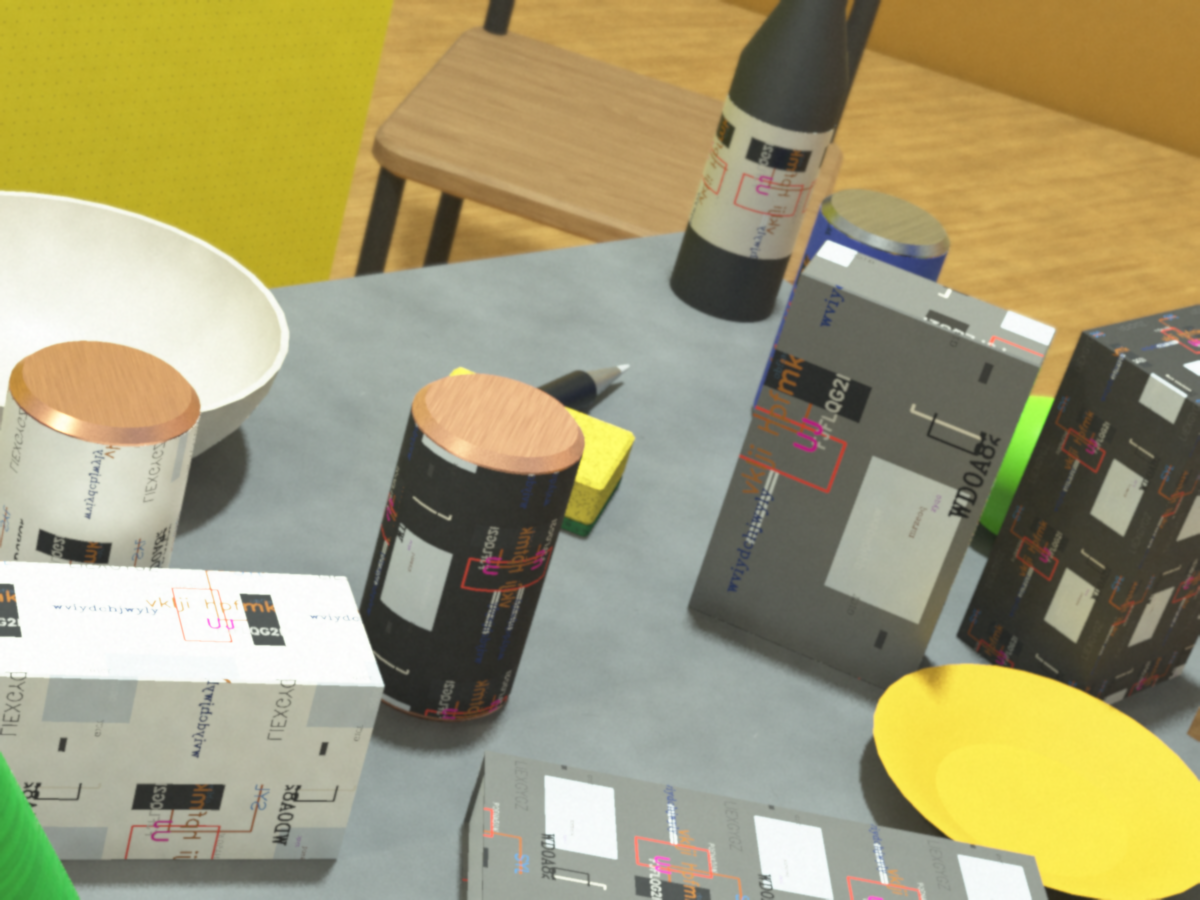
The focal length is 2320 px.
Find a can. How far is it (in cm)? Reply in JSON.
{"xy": [467, 543], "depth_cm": 84.8}
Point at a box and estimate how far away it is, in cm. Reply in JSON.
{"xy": [1104, 520], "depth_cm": 98.0}
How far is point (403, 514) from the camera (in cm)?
85.8
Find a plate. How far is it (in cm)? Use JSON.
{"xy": [1043, 779], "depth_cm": 96.2}
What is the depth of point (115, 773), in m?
0.76
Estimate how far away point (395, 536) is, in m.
0.86
